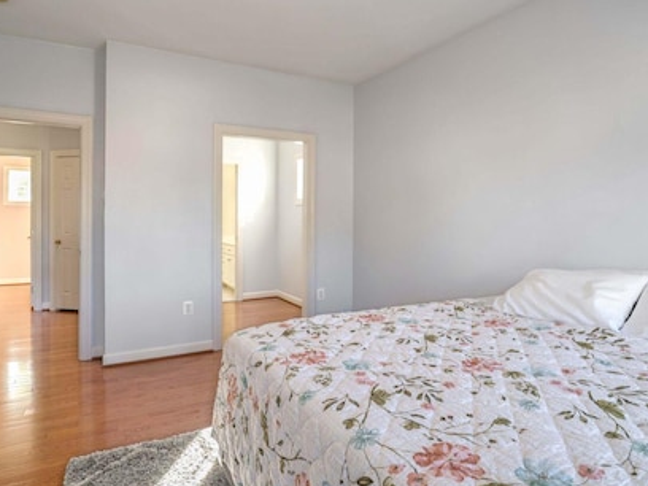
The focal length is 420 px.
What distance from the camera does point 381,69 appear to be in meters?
3.83

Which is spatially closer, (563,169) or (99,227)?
(563,169)

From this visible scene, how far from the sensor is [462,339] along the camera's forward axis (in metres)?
1.73

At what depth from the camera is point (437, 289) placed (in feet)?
11.1

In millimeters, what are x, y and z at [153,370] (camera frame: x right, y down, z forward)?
(-1314, 976, 3418)

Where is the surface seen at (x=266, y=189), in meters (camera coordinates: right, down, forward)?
(-0.85, -0.82, 6.28)

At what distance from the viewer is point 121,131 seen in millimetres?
3409

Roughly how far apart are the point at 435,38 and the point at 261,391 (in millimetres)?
2869

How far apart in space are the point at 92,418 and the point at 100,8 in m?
2.61

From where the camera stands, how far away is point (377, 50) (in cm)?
337

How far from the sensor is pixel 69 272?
18.4 ft

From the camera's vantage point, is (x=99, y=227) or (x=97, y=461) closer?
(x=97, y=461)

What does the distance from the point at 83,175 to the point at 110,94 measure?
2.38 ft

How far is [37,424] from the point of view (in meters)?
2.58

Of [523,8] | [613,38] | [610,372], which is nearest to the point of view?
[610,372]

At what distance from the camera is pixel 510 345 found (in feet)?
5.38

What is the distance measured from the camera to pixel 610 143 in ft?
7.03

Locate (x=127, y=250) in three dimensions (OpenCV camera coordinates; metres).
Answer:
(-1.59, 0.04, 3.51)

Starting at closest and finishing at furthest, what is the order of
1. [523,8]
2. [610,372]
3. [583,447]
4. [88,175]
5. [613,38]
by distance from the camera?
1. [583,447]
2. [610,372]
3. [613,38]
4. [523,8]
5. [88,175]

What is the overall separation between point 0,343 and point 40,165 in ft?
8.47

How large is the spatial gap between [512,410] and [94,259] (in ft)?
11.6

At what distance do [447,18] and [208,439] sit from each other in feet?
9.92

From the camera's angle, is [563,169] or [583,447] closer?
[583,447]
